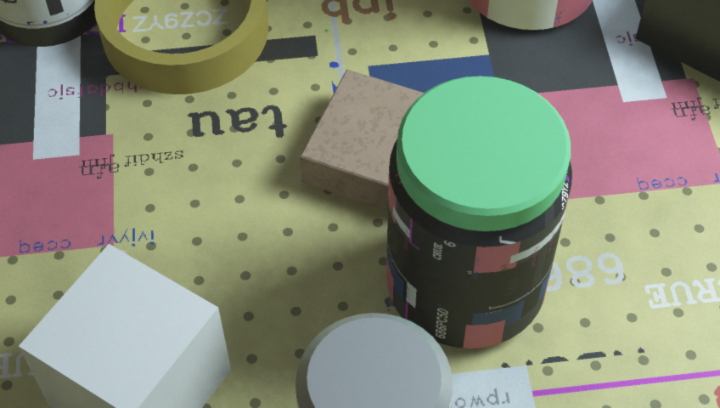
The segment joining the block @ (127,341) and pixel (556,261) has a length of 21.1 cm.
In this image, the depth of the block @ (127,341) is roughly 50.6 cm.
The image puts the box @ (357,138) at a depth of 60.7 cm.
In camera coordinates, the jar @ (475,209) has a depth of 47.5 cm.
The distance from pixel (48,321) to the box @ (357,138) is 17.9 cm.
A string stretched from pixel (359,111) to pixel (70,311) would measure 18.3 cm.
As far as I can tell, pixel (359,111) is 61.6 cm from the camera.
